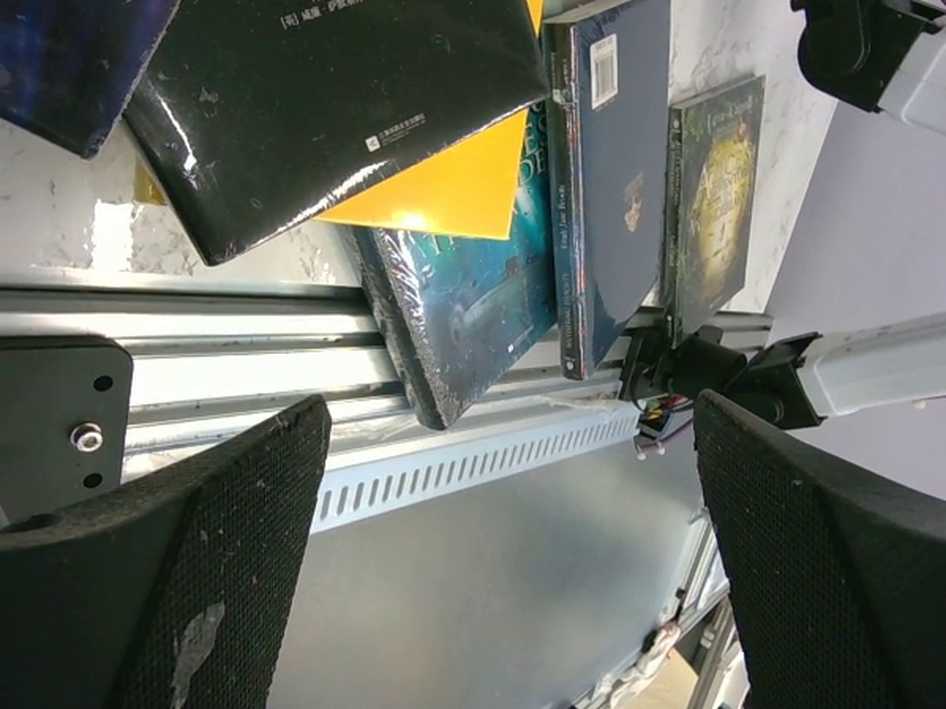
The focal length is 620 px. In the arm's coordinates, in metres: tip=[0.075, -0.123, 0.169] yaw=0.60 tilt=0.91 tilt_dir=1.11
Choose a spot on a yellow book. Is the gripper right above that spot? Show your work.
Yellow book: pixel (461, 191)
Where the gripper would land: (200, 249)
Error right in the picture ≈ 0.090 m
Error up in the picture ≈ 0.016 m
Picture right, in the arm's axes = (cos(yaw), sin(yaw)) = (cos(0.60), sin(0.60)) = (0.825, 0.565)
Picture up, in the arm's axes = (-sin(yaw), cos(yaw)) = (-0.565, 0.825)
Move = error right · picture right + error up · picture up = 0.090 · (0.825, 0.565) + 0.016 · (-0.565, 0.825) = (0.065, 0.064) m
Target = tip + move = (0.075, -0.123) + (0.065, 0.064) = (0.140, -0.059) m
Distance to move = √(0.065² + 0.064²) = 0.091 m
Lined up (within 0.02 m)? 0.091 ≥ 0.02, so no
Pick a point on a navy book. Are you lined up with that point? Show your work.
Navy book: pixel (608, 46)
Where the gripper would land: (200, 249)
Error right in the picture ≈ 0.212 m
Error up in the picture ≈ 0.067 m
Picture right, in the arm's axes = (cos(yaw), sin(yaw)) = (cos(0.60), sin(0.60)) = (0.825, 0.565)
Picture up, in the arm's axes = (-sin(yaw), cos(yaw)) = (-0.565, 0.825)
Move = error right · picture right + error up · picture up = 0.212 · (0.825, 0.565) + 0.067 · (-0.565, 0.825) = (0.137, 0.175) m
Target = tip + move = (0.075, -0.123) + (0.137, 0.175) = (0.212, 0.052) m
Distance to move = √(0.137² + 0.175²) = 0.222 m
Lined up (within 0.02 m)? 0.222 ≥ 0.02, so no
